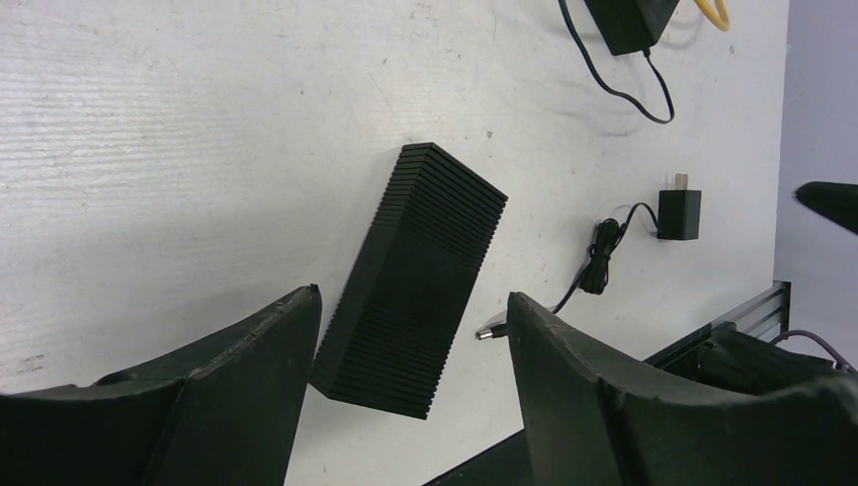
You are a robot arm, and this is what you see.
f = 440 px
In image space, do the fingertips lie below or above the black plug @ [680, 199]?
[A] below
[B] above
A
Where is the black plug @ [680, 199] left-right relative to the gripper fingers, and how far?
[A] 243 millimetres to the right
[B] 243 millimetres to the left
A
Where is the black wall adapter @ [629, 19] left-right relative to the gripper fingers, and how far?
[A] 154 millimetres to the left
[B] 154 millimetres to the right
B
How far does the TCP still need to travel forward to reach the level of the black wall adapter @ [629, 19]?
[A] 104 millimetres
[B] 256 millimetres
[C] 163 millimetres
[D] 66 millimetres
B
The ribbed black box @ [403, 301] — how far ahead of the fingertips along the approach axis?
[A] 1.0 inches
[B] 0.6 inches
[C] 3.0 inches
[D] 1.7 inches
D
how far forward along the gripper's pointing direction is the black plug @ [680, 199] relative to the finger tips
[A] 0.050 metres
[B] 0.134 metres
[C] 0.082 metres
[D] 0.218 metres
D
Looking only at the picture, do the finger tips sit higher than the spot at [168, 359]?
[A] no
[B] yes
B
